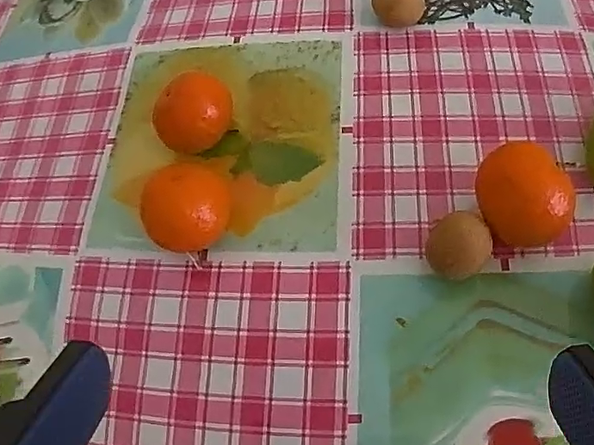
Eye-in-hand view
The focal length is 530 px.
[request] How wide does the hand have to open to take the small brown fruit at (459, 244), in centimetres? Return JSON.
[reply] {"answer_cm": 2.4}
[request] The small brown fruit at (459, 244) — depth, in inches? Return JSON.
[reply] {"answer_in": 7.2}
